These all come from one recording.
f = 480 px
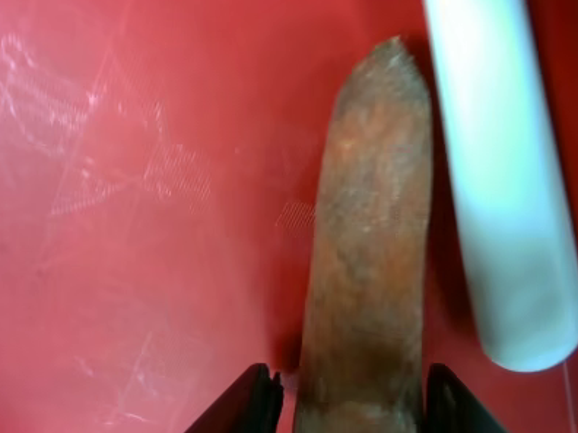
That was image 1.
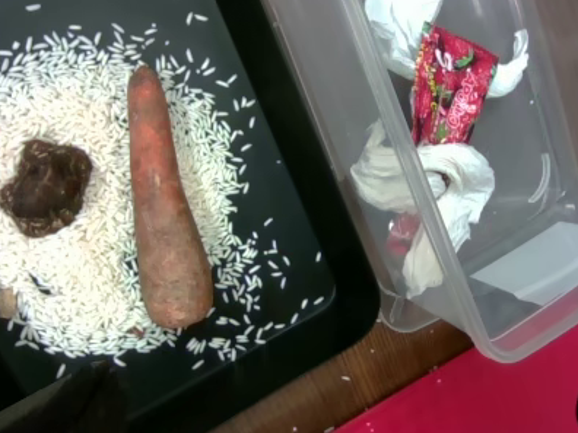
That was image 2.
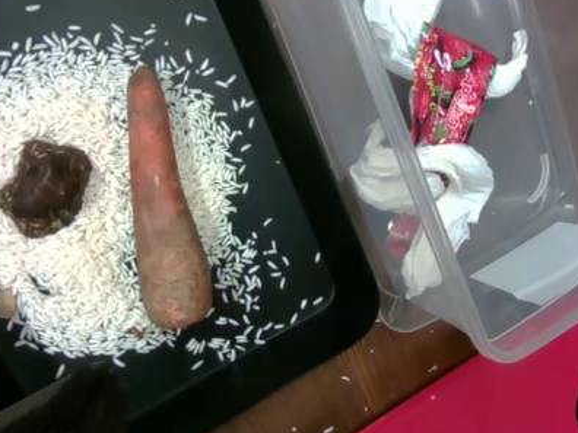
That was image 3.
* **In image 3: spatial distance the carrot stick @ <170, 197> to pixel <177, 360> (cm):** 9.2
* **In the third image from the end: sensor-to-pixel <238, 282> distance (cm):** 9.7
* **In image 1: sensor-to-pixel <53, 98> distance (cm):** 8.5
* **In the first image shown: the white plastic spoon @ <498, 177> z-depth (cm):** 7.4
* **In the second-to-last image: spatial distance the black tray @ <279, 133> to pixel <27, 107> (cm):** 12.0
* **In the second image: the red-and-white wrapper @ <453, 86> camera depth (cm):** 26.9
